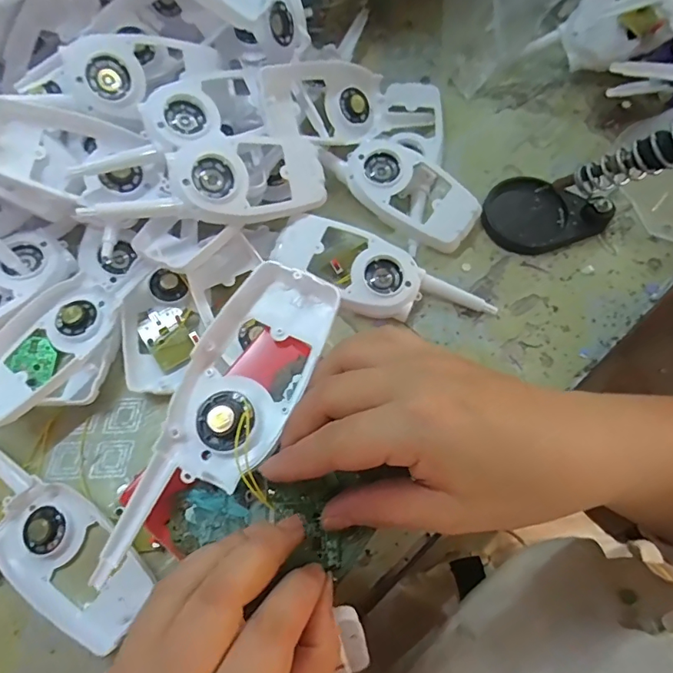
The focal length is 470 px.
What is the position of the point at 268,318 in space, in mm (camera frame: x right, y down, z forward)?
(-36, -10, 249)

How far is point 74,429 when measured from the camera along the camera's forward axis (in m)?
0.330

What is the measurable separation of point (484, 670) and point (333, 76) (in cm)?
41.4

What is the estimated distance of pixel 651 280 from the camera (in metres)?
0.353

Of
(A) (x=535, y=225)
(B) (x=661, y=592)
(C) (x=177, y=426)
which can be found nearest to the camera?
(C) (x=177, y=426)

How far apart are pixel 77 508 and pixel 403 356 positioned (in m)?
0.244

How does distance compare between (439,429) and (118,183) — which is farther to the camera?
(118,183)

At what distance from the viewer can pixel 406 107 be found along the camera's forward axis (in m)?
0.406

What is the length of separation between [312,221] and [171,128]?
0.115 metres

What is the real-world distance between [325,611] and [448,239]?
0.265 meters

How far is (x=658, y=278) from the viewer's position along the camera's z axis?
35.4 cm

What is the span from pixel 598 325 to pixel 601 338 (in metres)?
0.010

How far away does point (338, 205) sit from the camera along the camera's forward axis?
0.396 meters

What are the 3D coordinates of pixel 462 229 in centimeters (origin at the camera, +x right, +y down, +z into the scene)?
(9.6, -8.2, 35.8)

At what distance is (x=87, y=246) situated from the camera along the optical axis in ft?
1.147

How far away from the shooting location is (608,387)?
43.02 inches

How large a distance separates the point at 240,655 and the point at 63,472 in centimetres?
22.9

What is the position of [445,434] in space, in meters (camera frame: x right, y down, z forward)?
(0.038, 0.035, 0.165)

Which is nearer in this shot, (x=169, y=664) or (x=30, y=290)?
(x=169, y=664)

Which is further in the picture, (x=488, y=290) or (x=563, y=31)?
(x=563, y=31)

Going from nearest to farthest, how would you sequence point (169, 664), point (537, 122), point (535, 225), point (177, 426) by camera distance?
point (169, 664) → point (177, 426) → point (535, 225) → point (537, 122)

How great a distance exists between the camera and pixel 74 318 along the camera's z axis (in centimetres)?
32.3

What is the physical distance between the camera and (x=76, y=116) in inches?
12.79
